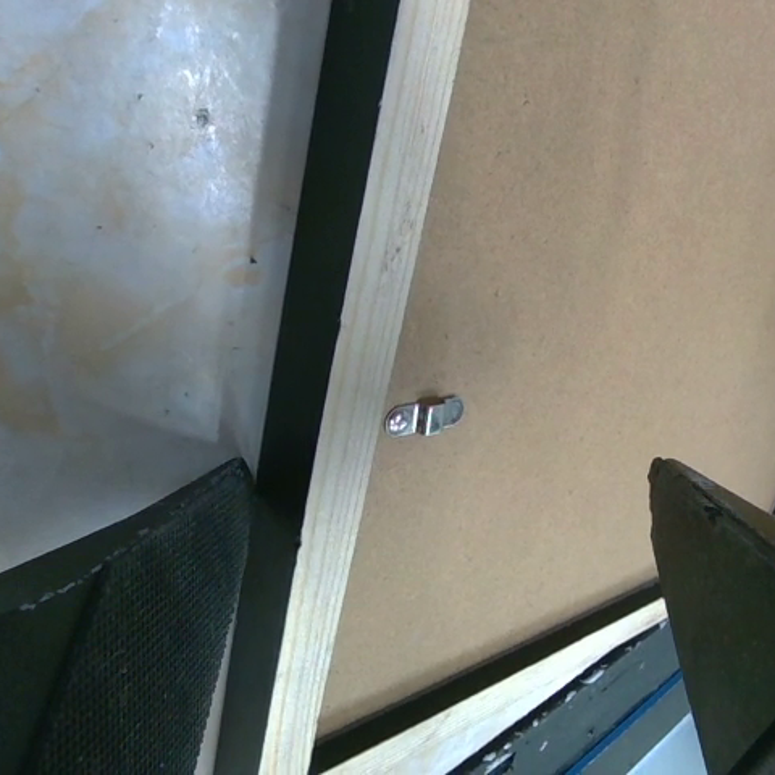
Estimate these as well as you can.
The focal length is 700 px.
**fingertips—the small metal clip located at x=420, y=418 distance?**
2.1 centimeters

